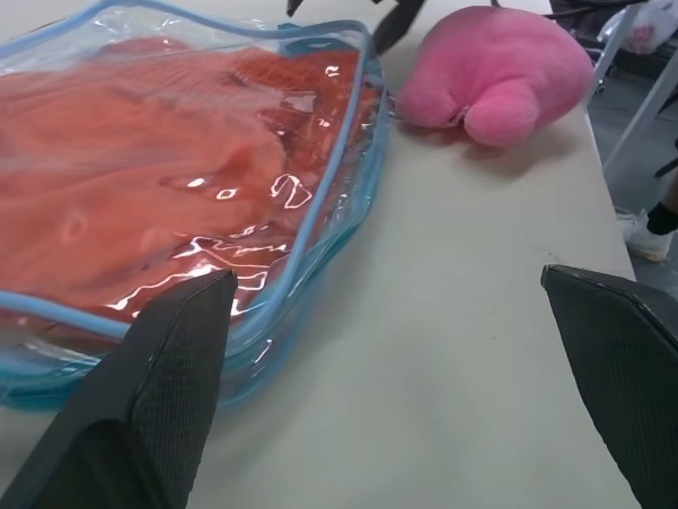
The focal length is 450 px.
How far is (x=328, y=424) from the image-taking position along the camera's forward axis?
129mm

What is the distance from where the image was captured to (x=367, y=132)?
21.9 centimetres

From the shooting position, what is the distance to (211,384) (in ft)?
0.27

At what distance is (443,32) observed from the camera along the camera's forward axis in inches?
10.28

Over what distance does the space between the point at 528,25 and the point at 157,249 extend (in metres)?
0.23

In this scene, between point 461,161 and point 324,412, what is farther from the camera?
point 461,161

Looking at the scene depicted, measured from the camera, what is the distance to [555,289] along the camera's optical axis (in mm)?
98

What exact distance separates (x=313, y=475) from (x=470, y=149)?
199 mm

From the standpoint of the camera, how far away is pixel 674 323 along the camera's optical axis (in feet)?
0.22

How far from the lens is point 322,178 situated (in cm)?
17.9

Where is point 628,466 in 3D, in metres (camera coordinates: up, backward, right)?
(-0.035, -0.072, 0.048)

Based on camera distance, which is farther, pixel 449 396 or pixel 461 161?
pixel 461 161

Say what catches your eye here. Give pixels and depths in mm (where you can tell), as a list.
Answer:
- pink plush (500, 68): 243 mm
- clear plastic pouch (317, 220)

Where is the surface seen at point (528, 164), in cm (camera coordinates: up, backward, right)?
(5.1, -25.0, 10.8)

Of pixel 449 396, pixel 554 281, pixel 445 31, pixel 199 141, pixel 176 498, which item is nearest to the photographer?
pixel 176 498

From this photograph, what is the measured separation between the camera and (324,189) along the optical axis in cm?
17.2

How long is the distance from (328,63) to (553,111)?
132 millimetres

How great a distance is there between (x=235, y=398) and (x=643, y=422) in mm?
101
